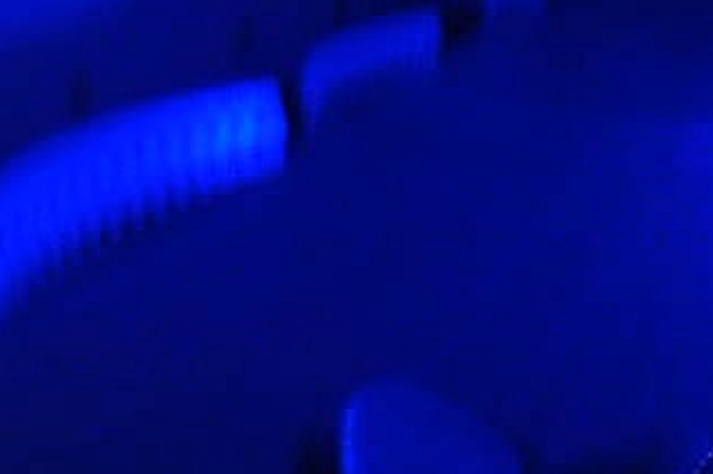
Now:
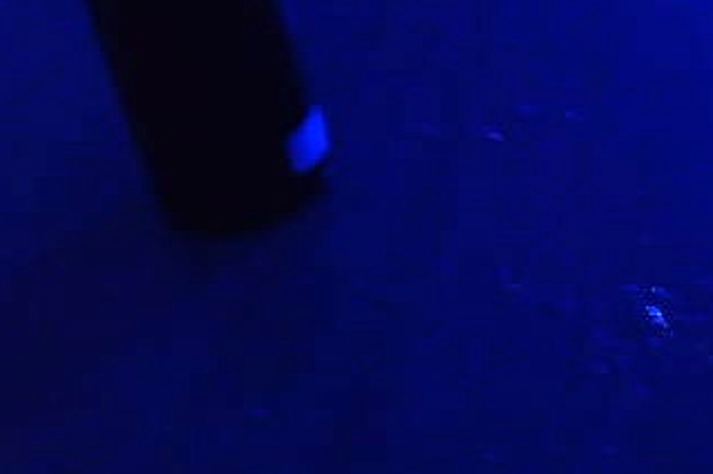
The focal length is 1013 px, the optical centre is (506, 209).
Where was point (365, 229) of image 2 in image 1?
out of view
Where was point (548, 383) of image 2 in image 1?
out of view
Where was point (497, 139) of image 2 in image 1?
out of view
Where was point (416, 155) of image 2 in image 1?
out of view
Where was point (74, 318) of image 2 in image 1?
out of view
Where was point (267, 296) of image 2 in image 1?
out of view
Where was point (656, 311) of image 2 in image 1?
out of view
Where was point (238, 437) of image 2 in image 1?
out of view
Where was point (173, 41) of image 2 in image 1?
out of view
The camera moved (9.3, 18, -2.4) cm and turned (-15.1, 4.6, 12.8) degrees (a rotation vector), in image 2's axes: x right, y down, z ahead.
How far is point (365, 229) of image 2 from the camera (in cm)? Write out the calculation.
Match in image 1: out of view, so can't triangulate
Depth by eye ≈ 36.3 cm
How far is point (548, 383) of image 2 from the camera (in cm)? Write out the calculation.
Match in image 1: out of view, so can't triangulate
Depth by eye ≈ 28.8 cm
